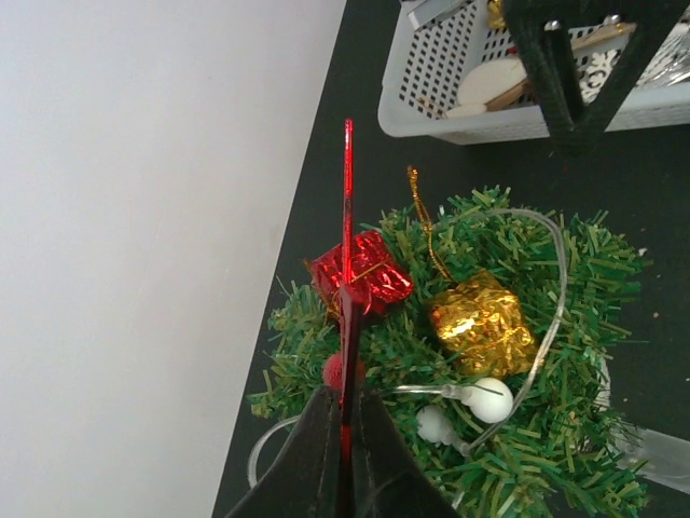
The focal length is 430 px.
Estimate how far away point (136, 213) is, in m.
0.517
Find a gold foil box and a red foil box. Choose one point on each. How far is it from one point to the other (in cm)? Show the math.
Gold foil box: pixel (482, 319), depth ≈ 16.1 cm
Red foil box: pixel (367, 271), depth ≈ 17.4 cm
Offset across the image ≈ 4.7 cm
Depth offset = 17.4 - 16.1 = 1.3 cm
Total distance = √(offset across the image² + depth offset²) = √(4.7² + 1.3²) = 4.9 cm
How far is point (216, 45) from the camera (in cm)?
57.2
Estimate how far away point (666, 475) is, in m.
0.297
